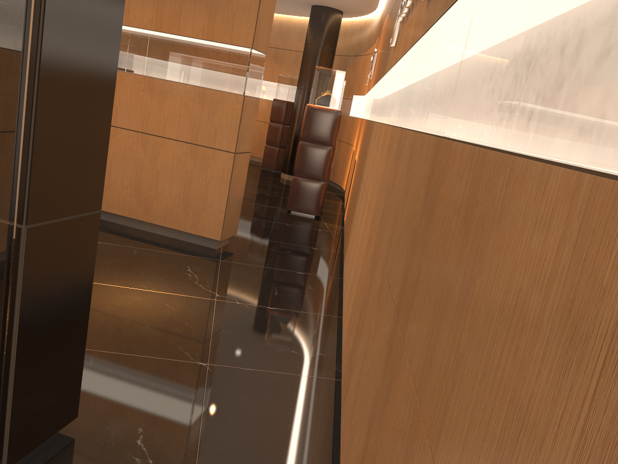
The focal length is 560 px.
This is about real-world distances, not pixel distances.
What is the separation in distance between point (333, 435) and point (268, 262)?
9.02 feet

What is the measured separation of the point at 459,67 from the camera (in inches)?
57.1

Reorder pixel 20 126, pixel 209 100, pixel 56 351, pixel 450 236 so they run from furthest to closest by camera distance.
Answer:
pixel 209 100 → pixel 56 351 → pixel 20 126 → pixel 450 236

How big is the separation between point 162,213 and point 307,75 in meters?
6.21

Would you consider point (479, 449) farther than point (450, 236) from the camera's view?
No

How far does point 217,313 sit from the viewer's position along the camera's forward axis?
3.82 metres

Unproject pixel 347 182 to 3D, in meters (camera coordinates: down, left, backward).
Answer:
(-0.84, -0.66, -9.65)

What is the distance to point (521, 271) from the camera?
71 cm

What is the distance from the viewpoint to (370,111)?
635cm

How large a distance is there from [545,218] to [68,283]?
1.80 metres

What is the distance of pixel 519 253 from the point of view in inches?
28.7

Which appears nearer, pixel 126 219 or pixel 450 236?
pixel 450 236

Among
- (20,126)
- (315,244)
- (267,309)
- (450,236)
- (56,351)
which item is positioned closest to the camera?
(450,236)

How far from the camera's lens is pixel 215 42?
16.3ft

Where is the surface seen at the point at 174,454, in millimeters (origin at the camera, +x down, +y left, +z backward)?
(904, 546, -2291)

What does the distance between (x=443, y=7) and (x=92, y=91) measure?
1.24m

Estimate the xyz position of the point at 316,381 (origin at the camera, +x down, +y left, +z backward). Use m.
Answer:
(0.83, -0.04, -3.14)

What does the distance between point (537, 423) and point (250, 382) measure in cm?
253

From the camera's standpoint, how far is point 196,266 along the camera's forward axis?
15.5 feet

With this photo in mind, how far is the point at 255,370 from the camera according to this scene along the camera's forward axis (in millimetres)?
3123

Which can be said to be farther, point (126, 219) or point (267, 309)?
point (126, 219)

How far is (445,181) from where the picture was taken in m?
1.31

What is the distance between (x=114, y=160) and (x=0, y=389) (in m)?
3.83
